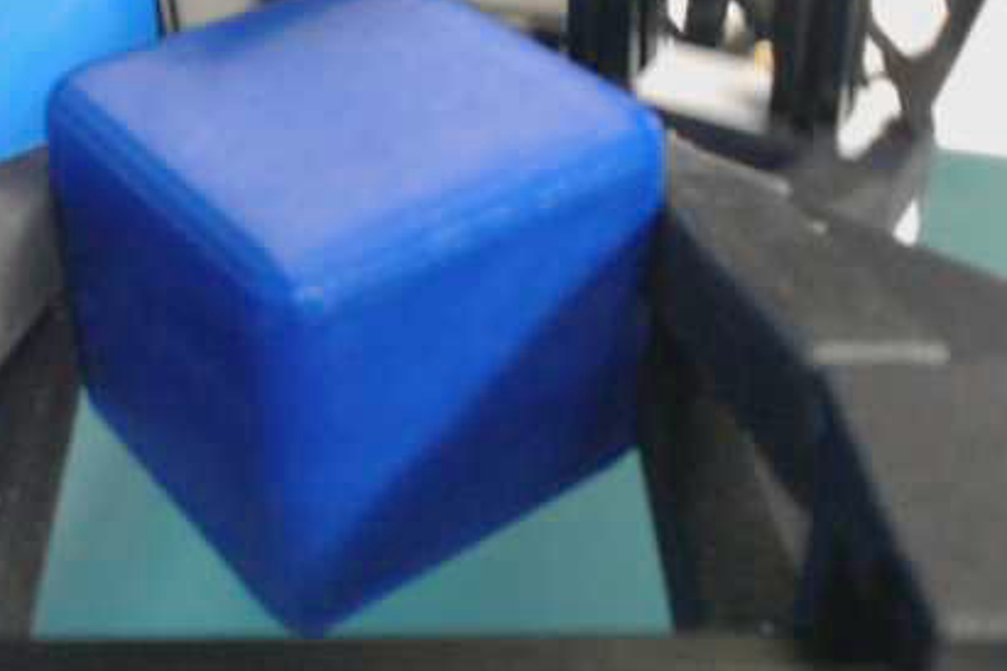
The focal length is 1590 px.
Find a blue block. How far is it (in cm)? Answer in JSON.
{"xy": [358, 214], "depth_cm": 11.5}
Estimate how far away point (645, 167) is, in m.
0.126
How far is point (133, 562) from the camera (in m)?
0.595
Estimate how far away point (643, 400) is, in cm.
14.1
